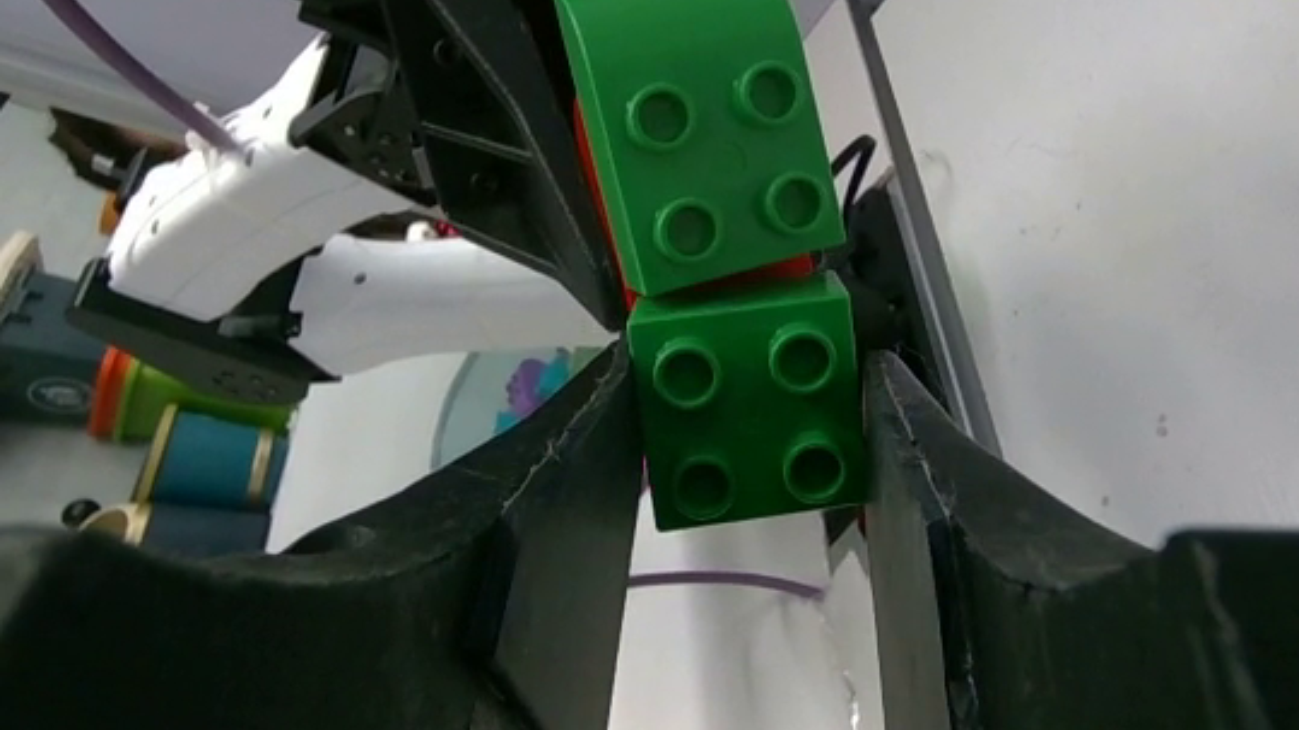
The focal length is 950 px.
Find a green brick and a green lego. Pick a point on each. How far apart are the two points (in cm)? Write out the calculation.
Green brick: at (748, 374), depth ≈ 13.7 cm
Green lego: at (688, 61), depth ≈ 13.7 cm
Difference across the image ≈ 4.6 cm
Depth difference = 13.7 - 13.7 = 0.0 cm
Total distance = √(difference across the image² + depth difference²) = √(4.6² + 0.0²) = 4.6 cm
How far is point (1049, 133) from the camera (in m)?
0.485
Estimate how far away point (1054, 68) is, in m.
0.496
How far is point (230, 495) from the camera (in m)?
2.107
